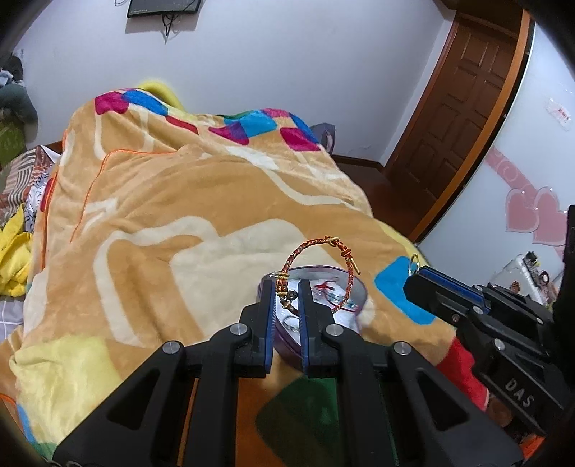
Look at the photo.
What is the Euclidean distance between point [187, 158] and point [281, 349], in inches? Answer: 11 in.
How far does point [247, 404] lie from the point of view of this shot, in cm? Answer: 12 cm.
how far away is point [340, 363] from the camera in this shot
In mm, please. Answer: 63 mm.
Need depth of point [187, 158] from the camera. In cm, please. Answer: 30 cm.
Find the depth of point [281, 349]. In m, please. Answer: 0.16 m.
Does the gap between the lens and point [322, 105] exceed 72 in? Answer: No.
